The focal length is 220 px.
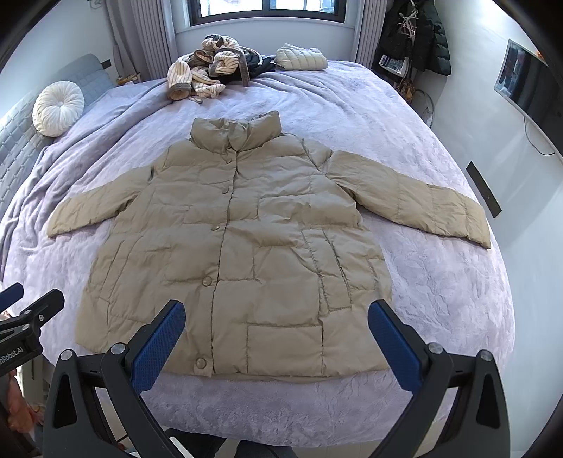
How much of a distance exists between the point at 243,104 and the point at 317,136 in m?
0.337

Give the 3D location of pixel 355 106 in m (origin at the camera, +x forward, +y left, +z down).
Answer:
(0.680, -0.305, -0.508)

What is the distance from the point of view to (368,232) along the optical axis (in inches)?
14.55

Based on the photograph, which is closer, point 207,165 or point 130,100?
point 207,165

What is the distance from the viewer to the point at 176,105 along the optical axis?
2.438 feet

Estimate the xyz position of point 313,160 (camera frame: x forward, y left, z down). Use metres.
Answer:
(0.461, -0.084, -0.176)

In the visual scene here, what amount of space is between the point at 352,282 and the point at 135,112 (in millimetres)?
978

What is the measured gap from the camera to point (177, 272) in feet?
1.037

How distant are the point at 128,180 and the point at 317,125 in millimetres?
564

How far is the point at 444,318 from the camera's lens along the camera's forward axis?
284mm

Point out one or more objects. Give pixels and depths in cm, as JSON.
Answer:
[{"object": "lilac-covered bed", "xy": [439, 289], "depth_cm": 31.5}, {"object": "folded pale quilted garment", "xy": [300, 58], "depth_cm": 86.0}]

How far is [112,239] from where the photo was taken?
0.363 m

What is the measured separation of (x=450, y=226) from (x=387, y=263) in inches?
8.09

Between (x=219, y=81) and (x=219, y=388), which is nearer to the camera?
(x=219, y=388)

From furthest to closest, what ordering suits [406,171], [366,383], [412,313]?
[406,171], [412,313], [366,383]

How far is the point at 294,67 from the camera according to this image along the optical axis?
88.0cm

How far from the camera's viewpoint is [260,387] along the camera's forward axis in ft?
0.807

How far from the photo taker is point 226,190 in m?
0.440
